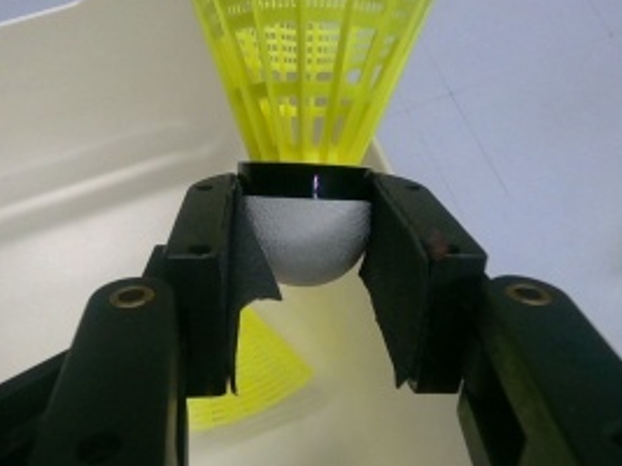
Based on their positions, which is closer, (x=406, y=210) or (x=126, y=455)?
(x=126, y=455)

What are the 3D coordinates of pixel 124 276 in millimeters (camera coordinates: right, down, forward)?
(-93, 21, 246)

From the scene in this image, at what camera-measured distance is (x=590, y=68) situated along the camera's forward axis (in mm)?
328

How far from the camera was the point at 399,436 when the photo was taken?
9.77 inches

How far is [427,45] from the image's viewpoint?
31.5 centimetres

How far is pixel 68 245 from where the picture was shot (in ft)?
0.805

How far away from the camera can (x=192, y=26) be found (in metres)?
0.218

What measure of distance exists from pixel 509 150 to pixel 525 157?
0.010 metres

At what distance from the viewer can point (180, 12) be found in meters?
0.209

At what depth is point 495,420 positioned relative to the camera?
7.6 centimetres

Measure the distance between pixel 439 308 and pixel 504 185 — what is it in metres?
0.235

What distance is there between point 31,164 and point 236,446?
0.175 metres

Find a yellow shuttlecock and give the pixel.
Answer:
[313, 68]

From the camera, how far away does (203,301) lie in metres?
0.079

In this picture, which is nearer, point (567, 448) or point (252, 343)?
point (567, 448)

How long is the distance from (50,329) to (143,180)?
0.087m

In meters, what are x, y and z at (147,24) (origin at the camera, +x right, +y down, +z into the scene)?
(-0.068, -0.087, 0.209)

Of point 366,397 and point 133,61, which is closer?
point 133,61
